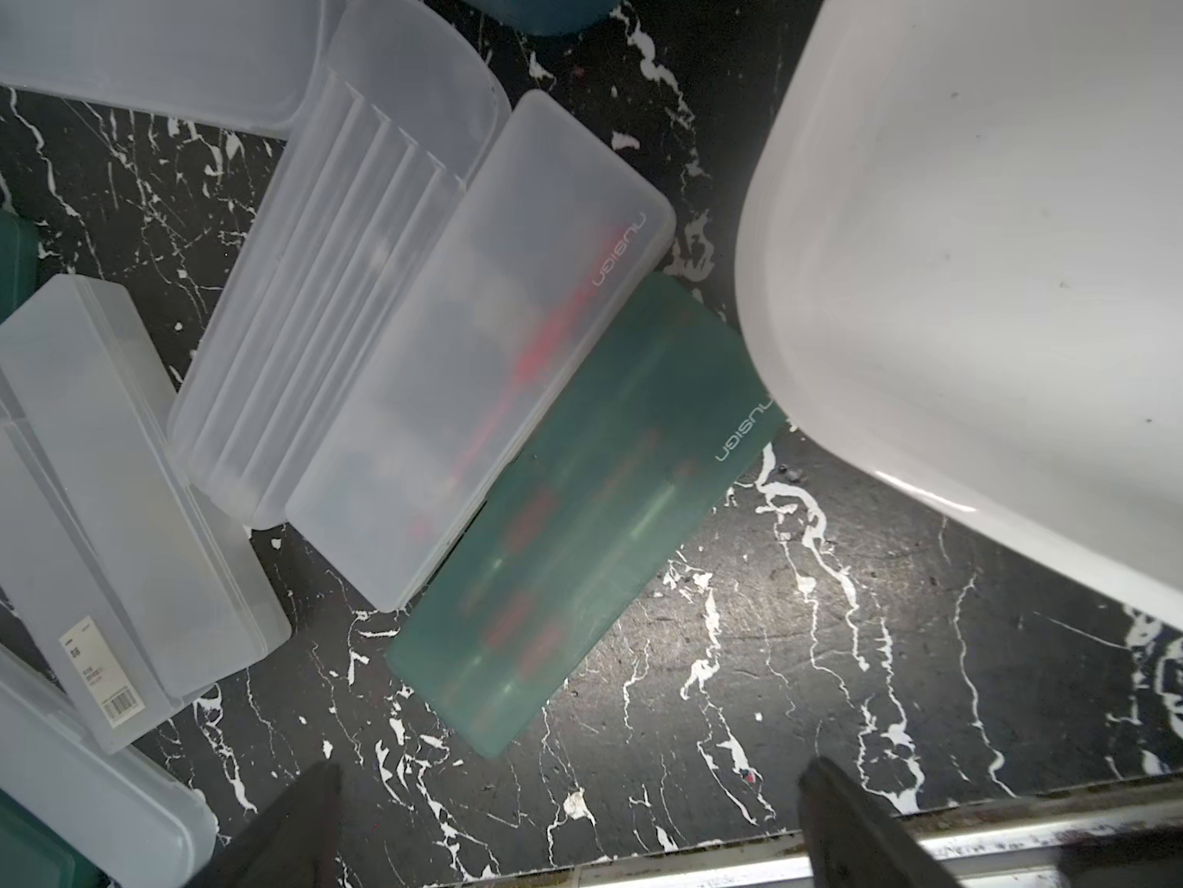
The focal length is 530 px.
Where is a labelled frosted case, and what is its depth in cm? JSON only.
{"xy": [560, 227], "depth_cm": 19.6}
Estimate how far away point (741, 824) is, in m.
0.238
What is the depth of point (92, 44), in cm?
24.4
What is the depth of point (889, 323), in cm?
18.5
